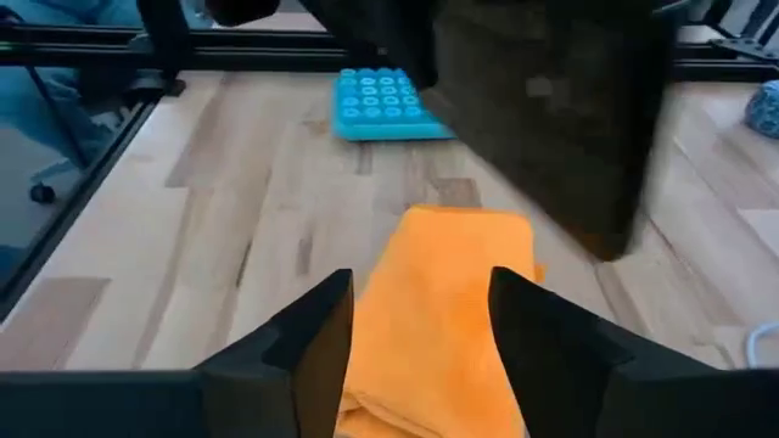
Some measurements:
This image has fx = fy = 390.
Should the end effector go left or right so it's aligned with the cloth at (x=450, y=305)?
right
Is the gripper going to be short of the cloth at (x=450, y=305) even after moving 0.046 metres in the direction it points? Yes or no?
yes
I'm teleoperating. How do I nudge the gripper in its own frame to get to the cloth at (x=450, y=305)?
right by 0.027 metres, down by 0.076 metres and forward by 0.108 metres
